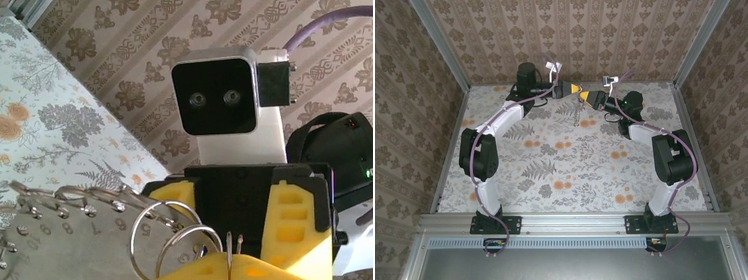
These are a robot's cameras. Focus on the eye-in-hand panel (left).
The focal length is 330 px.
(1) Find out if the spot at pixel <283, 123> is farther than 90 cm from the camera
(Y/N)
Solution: N.
